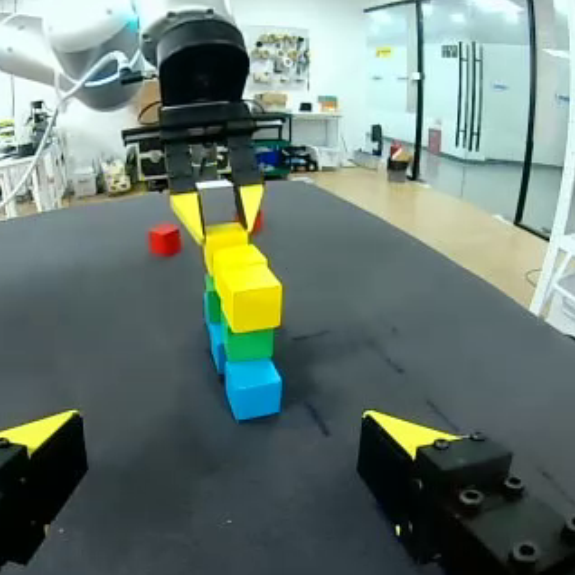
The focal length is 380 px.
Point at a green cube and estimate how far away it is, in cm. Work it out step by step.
Location: (243, 346)
Endpoints: (226, 343), (273, 343)
Apparent size = 273 - 226 = 47 px
Actual size ≈ 3.1 cm
Distance = focal length * actual size / apparent size = 380 * 3.1 / 47 = 25.1 cm
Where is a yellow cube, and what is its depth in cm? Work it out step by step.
Location: (250, 297)
Endpoints: (246, 267), (256, 329)
Apparent size = sqrt((256 - 246)^2 + (329 - 267)^2) = 63 px
Actual size ≈ 3.8 cm
Distance = focal length * actual size / apparent size = 380 * 3.8 / 63 = 22.9 cm
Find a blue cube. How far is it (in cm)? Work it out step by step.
Location: (254, 382)
Endpoints: (251, 360), (256, 416)
Apparent size = sqrt((256 - 251)^2 + (416 - 360)^2) = 56 px
Actual size ≈ 3.7 cm
Distance = focal length * actual size / apparent size = 380 * 3.7 / 56 = 25.1 cm
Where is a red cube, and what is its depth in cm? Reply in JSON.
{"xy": [165, 234], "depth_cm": 47.2}
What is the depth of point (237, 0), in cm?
361.1
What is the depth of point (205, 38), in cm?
22.4
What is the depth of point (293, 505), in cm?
18.0
